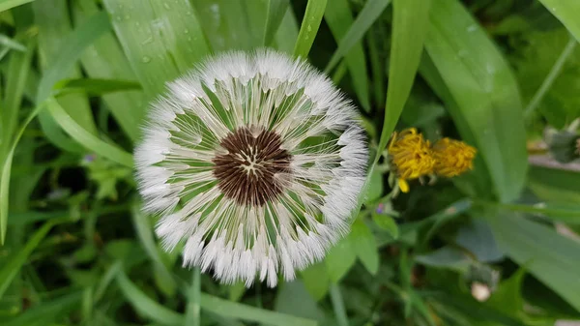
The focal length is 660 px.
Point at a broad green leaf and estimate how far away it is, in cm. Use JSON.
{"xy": [87, 135], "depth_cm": 15.3}
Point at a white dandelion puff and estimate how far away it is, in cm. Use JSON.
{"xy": [251, 166], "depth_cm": 13.8}
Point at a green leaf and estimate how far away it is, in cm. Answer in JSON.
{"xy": [94, 86], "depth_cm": 15.8}
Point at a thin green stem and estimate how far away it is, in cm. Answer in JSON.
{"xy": [551, 76], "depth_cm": 17.1}
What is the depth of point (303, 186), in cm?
13.8
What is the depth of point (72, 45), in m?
0.165
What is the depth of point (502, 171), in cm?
17.3
